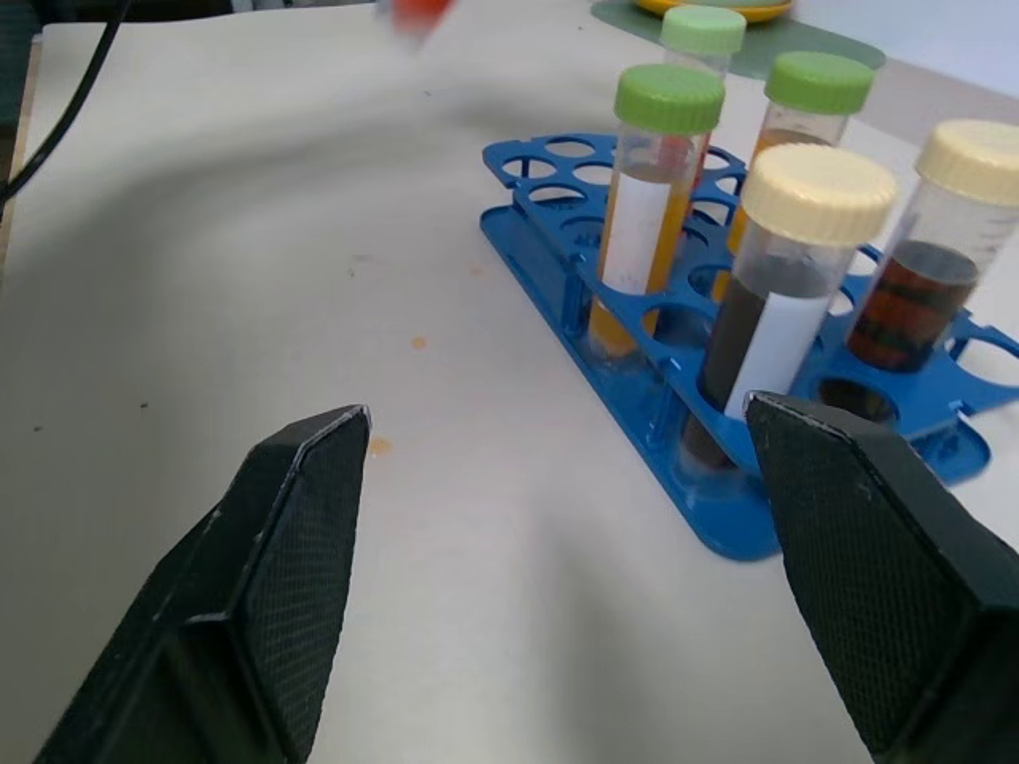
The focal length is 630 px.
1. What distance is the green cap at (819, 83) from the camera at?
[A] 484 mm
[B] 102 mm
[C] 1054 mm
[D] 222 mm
D
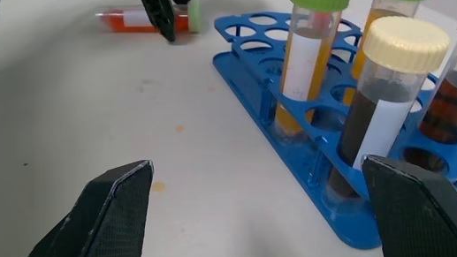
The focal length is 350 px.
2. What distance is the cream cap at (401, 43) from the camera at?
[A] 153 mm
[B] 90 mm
A
